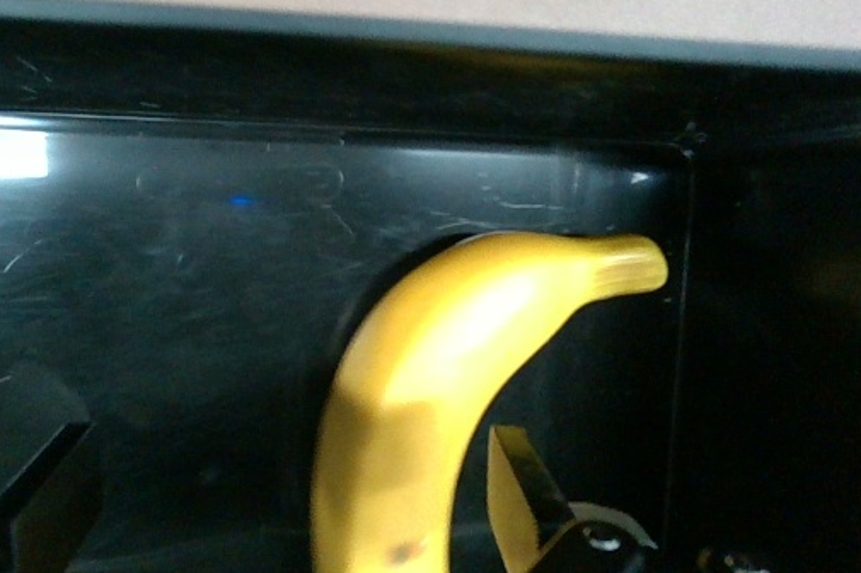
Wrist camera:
Operator: What's the range from the camera to the banana? No need to be exact.
Robot: I'd estimate 17 cm.
Operator: How far left/right must the TCP travel to sit in line with the banana? No need to be exact.
Robot: About 4 cm to the right, I think.
Operator: Report the banana's offset above or below the gripper's aim line in the gripper's frame. No need to be exact.
Robot: Target offset 3 cm up.
